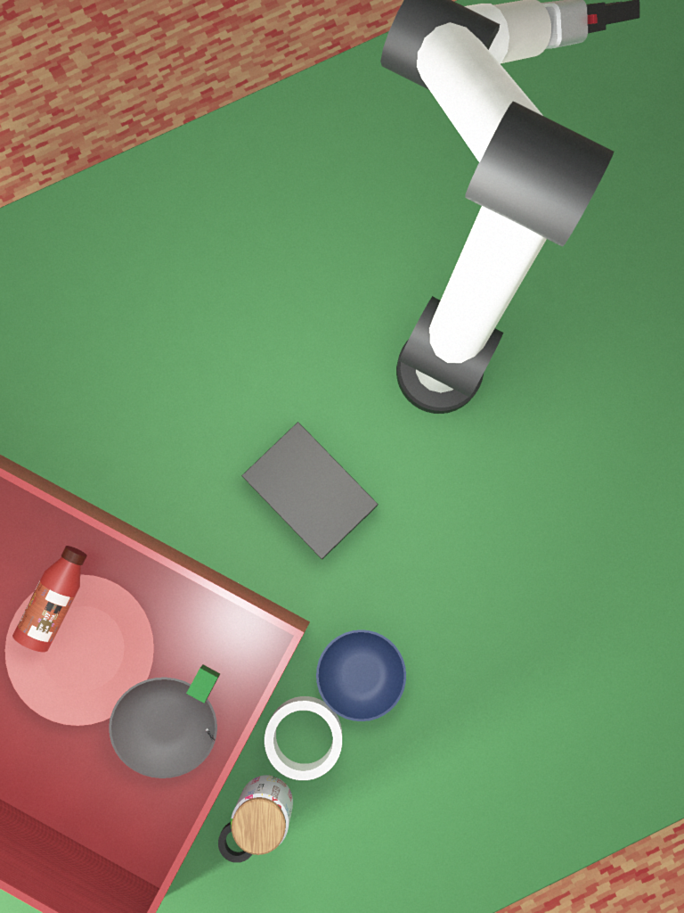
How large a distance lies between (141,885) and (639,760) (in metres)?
0.665

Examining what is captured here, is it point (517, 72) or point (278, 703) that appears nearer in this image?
point (278, 703)

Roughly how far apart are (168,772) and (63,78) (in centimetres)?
160.9

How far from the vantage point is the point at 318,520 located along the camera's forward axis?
134.6 centimetres

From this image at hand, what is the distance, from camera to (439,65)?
1.019 meters

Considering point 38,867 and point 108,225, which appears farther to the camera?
point 108,225

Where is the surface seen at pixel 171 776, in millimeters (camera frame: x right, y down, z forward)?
(-220, 412, 1337)

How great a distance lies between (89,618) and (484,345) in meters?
0.631

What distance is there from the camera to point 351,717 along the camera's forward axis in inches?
52.79

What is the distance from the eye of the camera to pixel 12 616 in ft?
4.530

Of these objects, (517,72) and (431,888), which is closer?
(431,888)

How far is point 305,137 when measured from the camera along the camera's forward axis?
1452 mm

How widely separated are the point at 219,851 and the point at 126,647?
0.956 feet

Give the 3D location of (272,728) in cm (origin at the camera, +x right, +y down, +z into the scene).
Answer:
(-8.9, 34.6, 132.1)

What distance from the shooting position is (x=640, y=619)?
138.2 centimetres

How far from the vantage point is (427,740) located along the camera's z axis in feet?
4.482

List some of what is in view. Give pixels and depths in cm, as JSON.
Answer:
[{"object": "box", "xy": [310, 490], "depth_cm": 135.0}, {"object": "bowl", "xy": [162, 728], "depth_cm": 135.6}]

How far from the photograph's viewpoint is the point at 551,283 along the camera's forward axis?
1.430m
